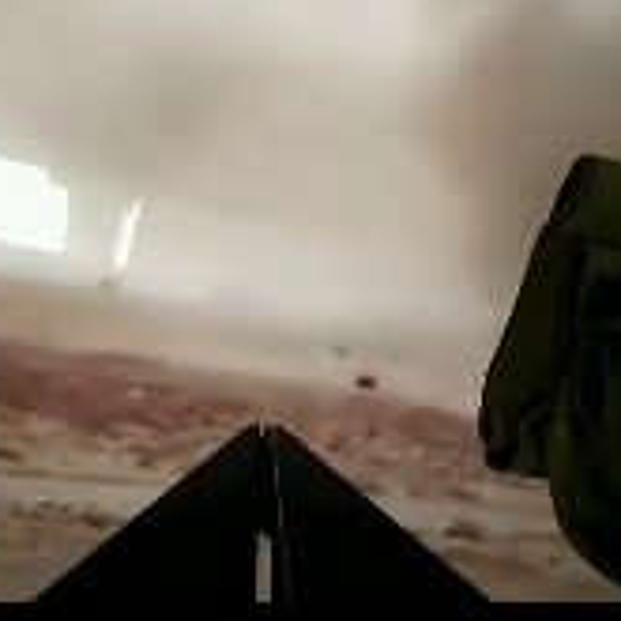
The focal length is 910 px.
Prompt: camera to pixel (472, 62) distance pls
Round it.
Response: It's roughly 0.40 metres from the lens.

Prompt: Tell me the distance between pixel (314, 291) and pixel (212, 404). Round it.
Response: approx 0.07 metres

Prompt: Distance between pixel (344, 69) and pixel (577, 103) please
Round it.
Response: Roughly 0.11 metres in a straight line.

